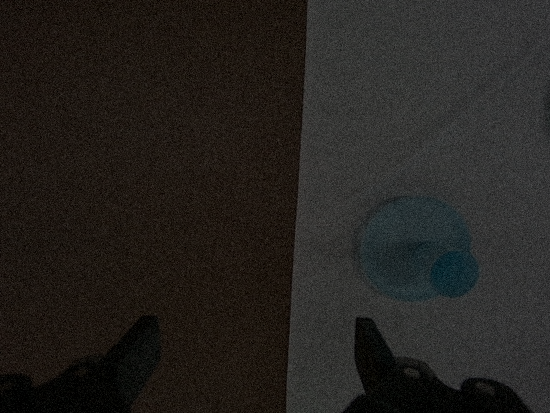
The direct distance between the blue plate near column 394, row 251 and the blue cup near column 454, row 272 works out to 9.7 centimetres.
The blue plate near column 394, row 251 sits 57.3 centimetres from the camera.
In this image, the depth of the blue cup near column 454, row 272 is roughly 51.6 centimetres.
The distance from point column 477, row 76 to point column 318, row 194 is 31.4 centimetres.
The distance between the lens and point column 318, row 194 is 56.6 centimetres.
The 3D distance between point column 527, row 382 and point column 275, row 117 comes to 66.1 centimetres.
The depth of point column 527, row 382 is 60.9 centimetres.
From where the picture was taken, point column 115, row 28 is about 53.6 centimetres away.
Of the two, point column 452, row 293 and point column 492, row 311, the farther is point column 492, row 311.
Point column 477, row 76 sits 52.9 centimetres from the camera.
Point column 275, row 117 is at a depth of 54.9 centimetres.
